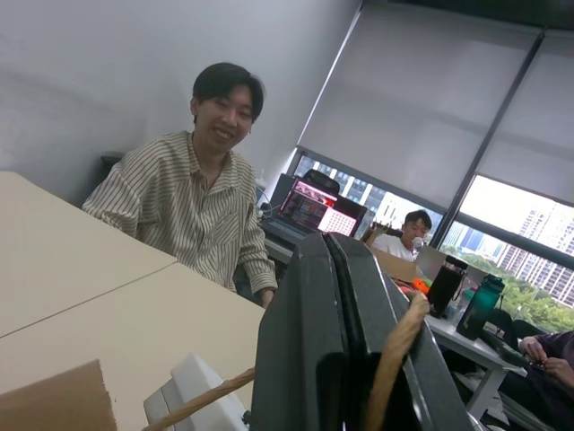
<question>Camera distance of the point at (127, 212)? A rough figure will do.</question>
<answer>89 centimetres</answer>
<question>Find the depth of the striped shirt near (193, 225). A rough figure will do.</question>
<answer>101 centimetres</answer>
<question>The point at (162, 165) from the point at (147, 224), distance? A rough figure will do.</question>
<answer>18 centimetres</answer>
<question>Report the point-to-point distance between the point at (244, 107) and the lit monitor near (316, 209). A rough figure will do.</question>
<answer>72 centimetres</answer>
